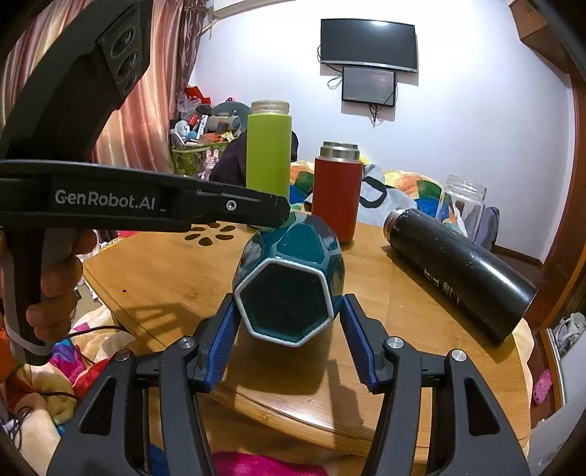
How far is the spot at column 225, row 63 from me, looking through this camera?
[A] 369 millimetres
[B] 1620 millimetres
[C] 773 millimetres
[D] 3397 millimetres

[B]

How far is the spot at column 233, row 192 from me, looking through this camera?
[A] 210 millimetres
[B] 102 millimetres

[B]

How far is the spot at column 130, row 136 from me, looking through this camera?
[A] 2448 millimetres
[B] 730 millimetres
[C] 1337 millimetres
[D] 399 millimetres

[C]

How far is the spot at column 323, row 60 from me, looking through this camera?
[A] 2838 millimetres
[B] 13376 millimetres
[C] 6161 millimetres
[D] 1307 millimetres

[D]

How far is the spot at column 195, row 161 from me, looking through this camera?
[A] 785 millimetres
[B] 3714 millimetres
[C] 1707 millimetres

[C]

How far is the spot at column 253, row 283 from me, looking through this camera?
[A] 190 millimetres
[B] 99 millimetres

[B]

